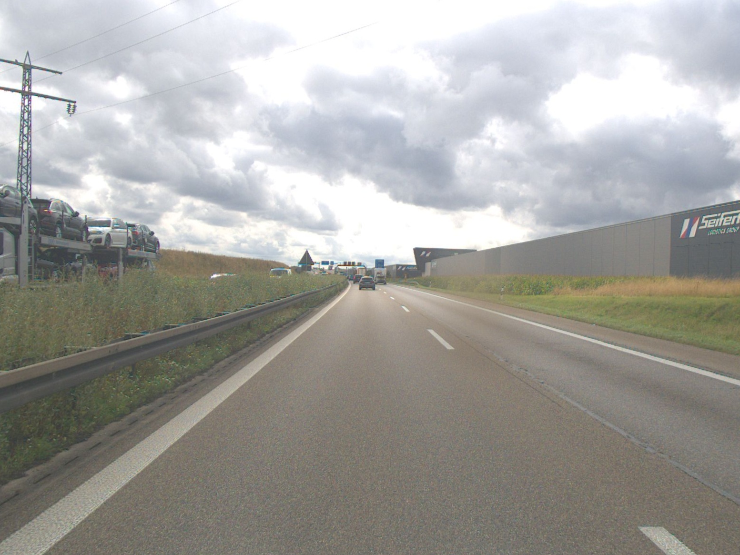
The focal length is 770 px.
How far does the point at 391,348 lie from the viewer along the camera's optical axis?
1647cm

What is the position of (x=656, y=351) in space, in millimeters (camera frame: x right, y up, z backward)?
(6182, -1530, -16448)

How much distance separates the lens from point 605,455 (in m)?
6.68

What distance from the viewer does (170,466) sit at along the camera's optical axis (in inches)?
248

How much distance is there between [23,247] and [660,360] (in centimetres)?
1894

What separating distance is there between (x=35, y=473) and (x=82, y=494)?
933 millimetres

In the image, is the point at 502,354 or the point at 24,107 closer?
the point at 502,354

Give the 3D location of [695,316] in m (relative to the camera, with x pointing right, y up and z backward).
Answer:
(10.95, -1.24, -25.63)

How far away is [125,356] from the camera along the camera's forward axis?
8.75 metres

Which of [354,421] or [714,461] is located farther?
[354,421]

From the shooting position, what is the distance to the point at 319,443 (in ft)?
23.3

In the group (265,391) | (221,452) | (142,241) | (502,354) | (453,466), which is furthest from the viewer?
(142,241)

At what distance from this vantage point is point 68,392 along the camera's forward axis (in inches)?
290

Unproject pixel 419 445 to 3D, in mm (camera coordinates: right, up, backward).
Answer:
(453, -1470, -7060)

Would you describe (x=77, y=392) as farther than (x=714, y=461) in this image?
Yes

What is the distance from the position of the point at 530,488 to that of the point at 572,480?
1.36ft

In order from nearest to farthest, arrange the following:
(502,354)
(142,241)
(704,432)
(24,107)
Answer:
(704,432) → (502,354) → (142,241) → (24,107)

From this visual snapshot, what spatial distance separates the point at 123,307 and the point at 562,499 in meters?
9.39

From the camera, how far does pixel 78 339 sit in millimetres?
7998

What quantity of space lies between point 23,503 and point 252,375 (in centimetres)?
664

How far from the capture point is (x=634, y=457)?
655 cm

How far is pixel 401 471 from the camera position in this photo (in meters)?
6.10

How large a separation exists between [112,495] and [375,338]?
1374 cm
